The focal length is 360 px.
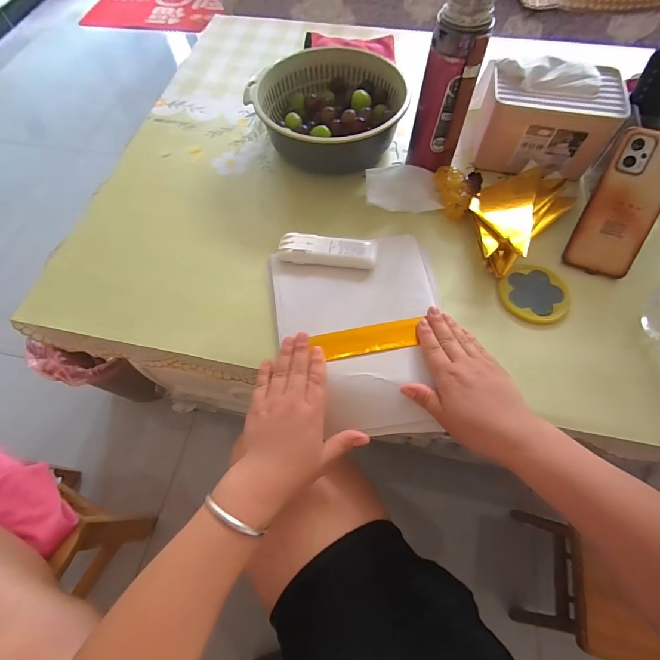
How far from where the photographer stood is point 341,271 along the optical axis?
45.9 centimetres

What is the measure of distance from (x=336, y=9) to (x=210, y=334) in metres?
1.126

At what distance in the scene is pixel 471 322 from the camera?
431mm

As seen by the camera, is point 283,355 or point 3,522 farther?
point 3,522

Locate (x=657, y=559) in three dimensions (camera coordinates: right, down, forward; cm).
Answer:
(26.0, 18.2, 28.5)

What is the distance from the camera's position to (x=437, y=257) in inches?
18.70

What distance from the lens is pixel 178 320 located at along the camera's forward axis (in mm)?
461

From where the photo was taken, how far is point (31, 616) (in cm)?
41.8

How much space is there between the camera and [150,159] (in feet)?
1.890

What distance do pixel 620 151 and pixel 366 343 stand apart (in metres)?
0.378

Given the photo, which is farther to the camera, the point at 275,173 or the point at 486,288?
the point at 275,173

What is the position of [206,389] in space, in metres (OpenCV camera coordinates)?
(-0.258, 0.125, 0.750)

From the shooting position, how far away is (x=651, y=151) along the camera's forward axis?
0.415m

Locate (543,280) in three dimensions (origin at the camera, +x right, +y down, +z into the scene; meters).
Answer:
(0.271, -0.063, 0.453)

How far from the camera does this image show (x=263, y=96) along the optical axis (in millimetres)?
553

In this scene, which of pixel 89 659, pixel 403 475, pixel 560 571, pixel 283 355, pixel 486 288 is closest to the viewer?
pixel 89 659

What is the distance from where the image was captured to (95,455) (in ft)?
2.854

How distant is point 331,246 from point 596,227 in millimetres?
331

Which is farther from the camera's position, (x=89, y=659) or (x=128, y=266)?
(x=128, y=266)

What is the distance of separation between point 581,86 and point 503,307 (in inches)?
12.82

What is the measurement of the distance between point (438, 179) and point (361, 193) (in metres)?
0.111

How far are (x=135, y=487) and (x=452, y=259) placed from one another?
2.905 feet

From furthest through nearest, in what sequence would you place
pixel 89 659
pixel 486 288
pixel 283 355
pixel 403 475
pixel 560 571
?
pixel 403 475 > pixel 560 571 > pixel 486 288 > pixel 283 355 > pixel 89 659
